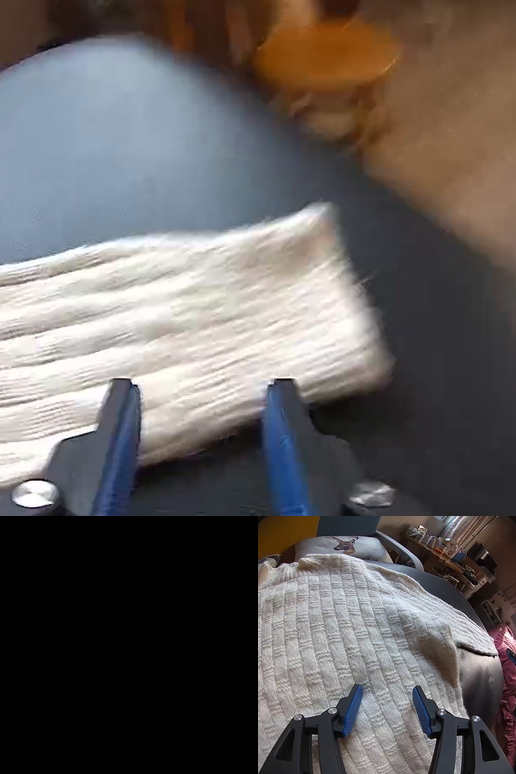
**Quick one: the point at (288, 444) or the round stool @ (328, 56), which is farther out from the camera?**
the round stool @ (328, 56)

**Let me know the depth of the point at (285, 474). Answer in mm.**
~93 mm

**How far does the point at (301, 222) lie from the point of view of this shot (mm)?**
~222 mm

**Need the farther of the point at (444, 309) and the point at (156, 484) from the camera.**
the point at (444, 309)

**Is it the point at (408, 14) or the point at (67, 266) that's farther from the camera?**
the point at (408, 14)

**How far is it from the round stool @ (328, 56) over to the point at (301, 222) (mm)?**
~717 mm

